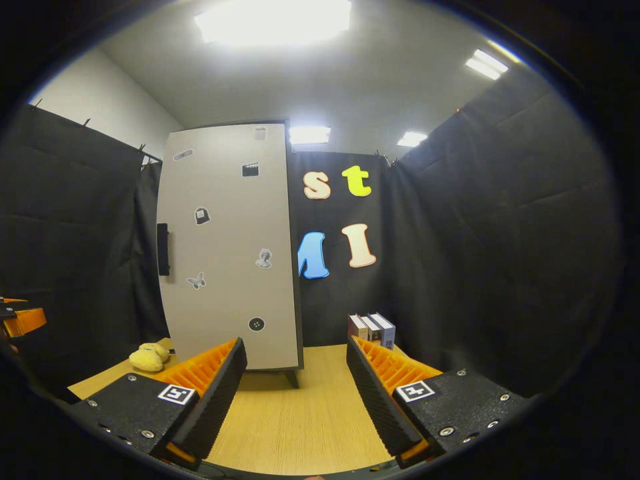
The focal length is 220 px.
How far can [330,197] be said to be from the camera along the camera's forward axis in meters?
1.40

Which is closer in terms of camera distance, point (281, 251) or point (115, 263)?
point (281, 251)

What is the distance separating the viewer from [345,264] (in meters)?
1.28

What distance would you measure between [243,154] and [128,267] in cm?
102.8

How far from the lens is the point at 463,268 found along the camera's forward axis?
0.82 meters

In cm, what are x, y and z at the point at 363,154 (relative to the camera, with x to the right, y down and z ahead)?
(36.0, -76.4, 155.7)

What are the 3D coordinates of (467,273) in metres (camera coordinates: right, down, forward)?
(0.673, 0.161, 0.799)

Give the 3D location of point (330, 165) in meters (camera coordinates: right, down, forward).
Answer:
(0.086, -0.611, 1.480)

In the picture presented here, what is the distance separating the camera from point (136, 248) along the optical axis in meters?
0.90

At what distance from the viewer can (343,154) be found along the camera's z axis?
1528mm

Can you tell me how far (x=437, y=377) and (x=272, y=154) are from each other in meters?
0.58

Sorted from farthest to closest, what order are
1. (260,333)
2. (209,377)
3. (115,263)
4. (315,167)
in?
1. (315,167)
2. (115,263)
3. (260,333)
4. (209,377)

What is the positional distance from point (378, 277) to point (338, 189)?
27.76 inches

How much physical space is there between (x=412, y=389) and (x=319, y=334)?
1236 mm

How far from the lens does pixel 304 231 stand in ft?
4.34

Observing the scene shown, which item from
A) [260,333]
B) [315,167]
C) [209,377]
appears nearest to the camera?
[209,377]

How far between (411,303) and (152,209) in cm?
166.8

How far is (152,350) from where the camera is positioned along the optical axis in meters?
0.55

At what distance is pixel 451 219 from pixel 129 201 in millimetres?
1805

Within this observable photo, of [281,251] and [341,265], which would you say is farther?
[341,265]

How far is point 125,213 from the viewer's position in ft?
2.89

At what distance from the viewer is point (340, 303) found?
4.004ft

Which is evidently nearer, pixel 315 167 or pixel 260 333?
pixel 260 333
